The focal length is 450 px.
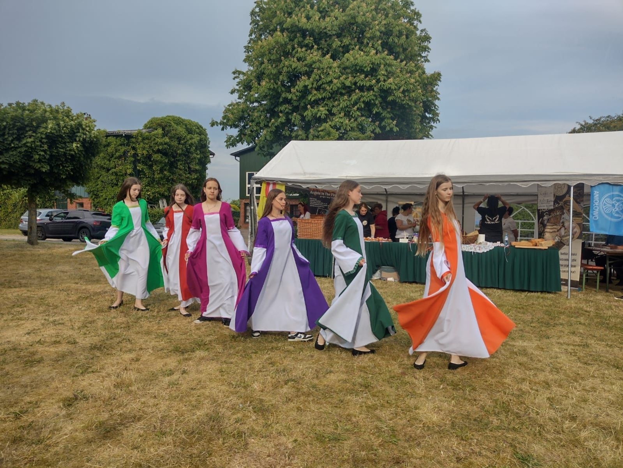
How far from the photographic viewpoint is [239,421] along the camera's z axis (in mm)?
3045

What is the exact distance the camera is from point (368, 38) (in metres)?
18.5

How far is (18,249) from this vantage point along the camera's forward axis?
14727 mm

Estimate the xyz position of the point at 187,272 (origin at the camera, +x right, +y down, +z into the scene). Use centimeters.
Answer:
(-159, 49, 577)

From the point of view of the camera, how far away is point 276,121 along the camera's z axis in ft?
62.0

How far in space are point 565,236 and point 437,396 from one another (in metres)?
7.31

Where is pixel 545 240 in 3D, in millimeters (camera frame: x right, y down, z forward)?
(4759, 131, 9172)

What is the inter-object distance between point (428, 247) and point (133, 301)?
15.6ft

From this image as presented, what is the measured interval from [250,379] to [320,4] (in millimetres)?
18819

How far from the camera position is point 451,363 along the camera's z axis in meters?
4.06

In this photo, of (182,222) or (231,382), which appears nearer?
(231,382)

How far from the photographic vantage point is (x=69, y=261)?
1237 cm

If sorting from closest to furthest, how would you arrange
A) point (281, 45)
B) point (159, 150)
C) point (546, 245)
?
point (546, 245) → point (281, 45) → point (159, 150)

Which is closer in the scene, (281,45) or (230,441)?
(230,441)

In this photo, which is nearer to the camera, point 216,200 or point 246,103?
point 216,200

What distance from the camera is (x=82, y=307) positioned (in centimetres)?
656

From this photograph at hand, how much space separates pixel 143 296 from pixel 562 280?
824cm

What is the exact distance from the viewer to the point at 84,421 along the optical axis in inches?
118

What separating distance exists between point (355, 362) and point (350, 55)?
15.9 m

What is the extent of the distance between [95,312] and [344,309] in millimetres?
3851

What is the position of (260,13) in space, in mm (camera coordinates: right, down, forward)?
(-2365, -10191, 20875)

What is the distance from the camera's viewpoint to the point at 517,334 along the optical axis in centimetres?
538

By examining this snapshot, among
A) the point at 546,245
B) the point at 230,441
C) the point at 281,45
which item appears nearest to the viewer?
the point at 230,441
